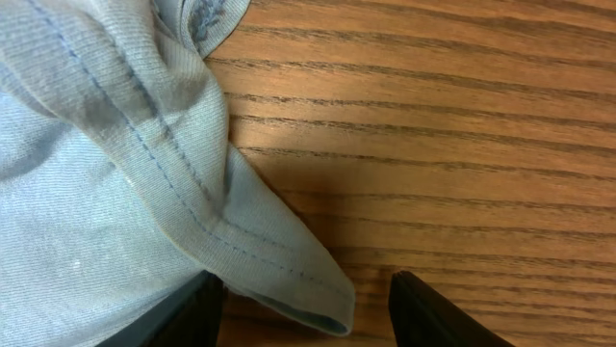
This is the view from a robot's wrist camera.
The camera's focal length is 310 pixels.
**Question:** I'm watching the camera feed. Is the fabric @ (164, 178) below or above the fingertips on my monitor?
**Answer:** above

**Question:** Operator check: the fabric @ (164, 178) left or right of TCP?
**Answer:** left

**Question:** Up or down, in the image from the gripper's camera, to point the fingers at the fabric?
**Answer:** up

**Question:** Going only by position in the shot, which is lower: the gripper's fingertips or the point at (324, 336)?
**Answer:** the point at (324, 336)

